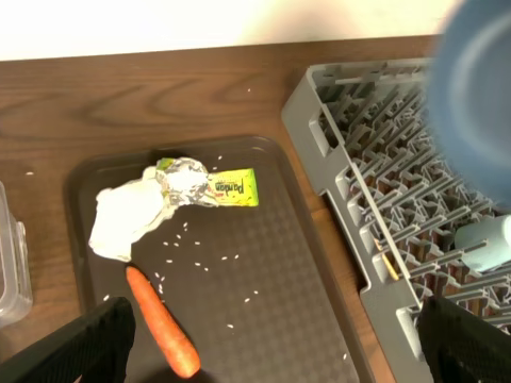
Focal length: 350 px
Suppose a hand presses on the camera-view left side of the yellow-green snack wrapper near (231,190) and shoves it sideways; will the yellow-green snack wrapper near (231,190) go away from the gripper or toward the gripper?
Toward the gripper
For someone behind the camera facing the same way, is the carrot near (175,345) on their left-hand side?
Yes
